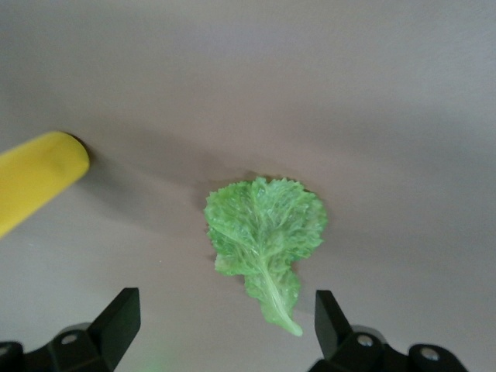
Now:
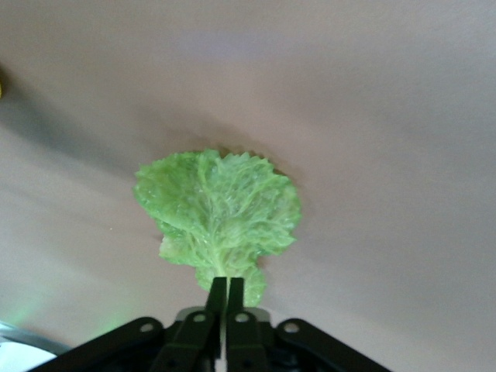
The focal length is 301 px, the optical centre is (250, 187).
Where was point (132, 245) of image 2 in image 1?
[184, 270]
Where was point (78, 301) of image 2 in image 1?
hidden
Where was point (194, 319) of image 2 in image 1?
on the gripper
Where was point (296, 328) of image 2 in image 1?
on the gripper
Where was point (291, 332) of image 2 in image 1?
on the gripper
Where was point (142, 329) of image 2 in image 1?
on the gripper
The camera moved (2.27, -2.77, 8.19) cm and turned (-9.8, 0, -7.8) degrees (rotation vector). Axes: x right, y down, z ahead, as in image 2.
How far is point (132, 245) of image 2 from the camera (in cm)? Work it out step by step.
Match in image 1: (184, 270)
Lens distortion: small
Without the rotation = (184, 270) rotated by (9.8, 0, 7.8) degrees = (179, 207)
Shift in x = 179 - 132 = 47 px
Pixels from centre = 179 - 250 = -71 px
Depth = (focal length * move right - pixels from centre * move ahead) / shift = (301 * 2.27 - (-71) * 8.19) / 47 = (683.27 - (-581.49)) / 47 = 1264.76 / 47 = 26.9 cm
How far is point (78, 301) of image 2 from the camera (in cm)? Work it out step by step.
Match in image 1: hidden, so can't triangulate
Estimated depth ~ 35.4 cm
